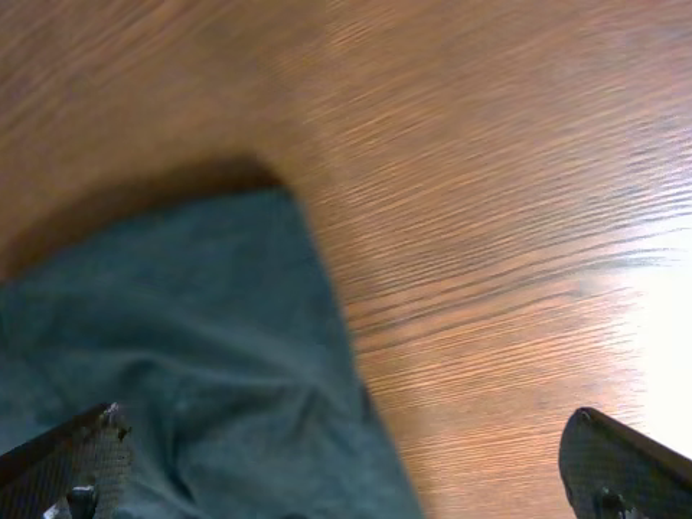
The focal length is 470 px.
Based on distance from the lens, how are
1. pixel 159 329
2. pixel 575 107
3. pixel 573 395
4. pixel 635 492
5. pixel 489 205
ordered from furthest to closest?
pixel 159 329 → pixel 573 395 → pixel 489 205 → pixel 575 107 → pixel 635 492

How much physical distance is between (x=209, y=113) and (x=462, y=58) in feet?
0.36

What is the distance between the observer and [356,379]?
0.25m

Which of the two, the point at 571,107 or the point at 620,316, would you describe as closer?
the point at 571,107

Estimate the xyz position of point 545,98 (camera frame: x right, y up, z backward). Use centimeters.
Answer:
(7.6, 6.1, -17.7)

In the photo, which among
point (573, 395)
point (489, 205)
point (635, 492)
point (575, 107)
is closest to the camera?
point (635, 492)

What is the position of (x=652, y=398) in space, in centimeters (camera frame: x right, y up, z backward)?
(14.4, -6.5, -21.9)

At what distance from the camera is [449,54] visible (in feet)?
0.58

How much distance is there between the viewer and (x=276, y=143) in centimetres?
20.7

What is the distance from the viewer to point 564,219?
0.637 ft

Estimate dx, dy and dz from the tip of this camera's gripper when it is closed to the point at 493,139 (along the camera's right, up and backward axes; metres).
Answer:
(0.060, 0.083, -0.092)

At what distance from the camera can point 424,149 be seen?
0.19 metres

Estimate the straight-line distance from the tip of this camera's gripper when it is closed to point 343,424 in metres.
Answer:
0.18

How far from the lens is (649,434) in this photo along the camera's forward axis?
227 mm

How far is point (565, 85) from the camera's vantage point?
173 millimetres

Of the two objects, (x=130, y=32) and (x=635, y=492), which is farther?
(x=130, y=32)

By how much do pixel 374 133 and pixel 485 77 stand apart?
0.158 feet

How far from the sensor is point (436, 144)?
0.632 feet

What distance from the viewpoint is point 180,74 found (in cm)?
20.3

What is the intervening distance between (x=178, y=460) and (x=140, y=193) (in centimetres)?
16.8

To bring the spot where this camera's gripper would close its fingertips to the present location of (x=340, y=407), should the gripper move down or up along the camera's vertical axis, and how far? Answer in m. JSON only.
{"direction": "down", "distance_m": 0.046}

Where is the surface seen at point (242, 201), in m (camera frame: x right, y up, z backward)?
(-0.048, 0.027, -0.219)

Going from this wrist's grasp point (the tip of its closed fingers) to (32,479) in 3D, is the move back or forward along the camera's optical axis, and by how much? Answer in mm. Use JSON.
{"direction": "back", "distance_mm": 29}

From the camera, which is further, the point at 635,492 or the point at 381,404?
the point at 381,404

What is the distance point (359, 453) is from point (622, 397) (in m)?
0.14

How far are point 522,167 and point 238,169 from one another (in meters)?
0.12

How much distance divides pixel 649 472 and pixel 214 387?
0.760 feet
